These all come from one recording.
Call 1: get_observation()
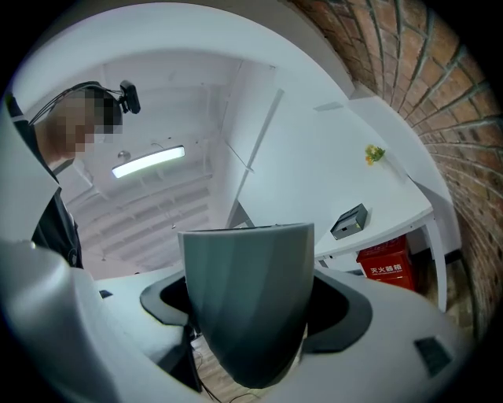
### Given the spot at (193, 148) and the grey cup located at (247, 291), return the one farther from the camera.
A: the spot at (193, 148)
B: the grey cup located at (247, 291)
A

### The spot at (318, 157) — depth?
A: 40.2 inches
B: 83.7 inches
A

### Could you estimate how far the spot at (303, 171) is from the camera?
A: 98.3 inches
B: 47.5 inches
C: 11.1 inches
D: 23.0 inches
B

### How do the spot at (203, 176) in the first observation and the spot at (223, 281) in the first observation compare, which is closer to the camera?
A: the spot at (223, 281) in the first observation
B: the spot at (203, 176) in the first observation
A

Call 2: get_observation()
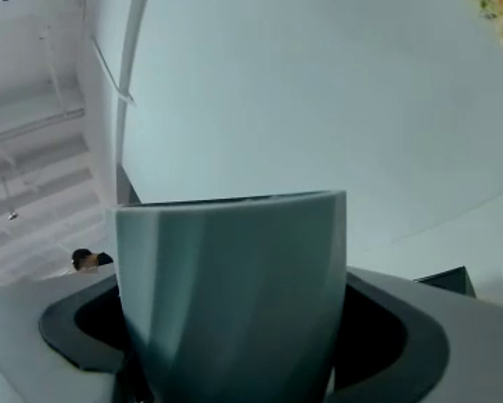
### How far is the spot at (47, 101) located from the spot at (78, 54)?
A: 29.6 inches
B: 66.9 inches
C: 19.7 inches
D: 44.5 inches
A

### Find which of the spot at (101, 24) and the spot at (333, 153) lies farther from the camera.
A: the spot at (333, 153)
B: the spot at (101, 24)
B

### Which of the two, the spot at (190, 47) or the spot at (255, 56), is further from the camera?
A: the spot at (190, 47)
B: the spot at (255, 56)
A

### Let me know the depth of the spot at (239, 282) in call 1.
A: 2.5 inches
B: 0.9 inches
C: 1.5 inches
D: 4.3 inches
A

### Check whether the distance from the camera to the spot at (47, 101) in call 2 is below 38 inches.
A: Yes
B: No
B

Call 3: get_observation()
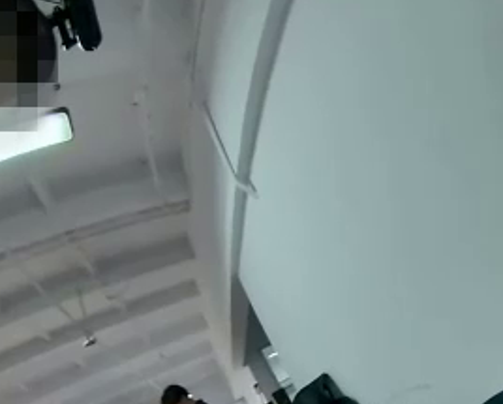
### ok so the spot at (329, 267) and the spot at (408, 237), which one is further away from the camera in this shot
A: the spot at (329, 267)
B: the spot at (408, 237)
A

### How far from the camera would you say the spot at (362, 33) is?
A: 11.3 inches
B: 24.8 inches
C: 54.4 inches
B

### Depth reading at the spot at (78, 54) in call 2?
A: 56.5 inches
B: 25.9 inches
A

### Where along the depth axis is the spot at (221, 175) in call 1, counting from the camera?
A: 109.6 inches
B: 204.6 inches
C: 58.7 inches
A

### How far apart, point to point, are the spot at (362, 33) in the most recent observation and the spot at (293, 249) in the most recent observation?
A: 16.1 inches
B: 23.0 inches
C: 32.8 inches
C

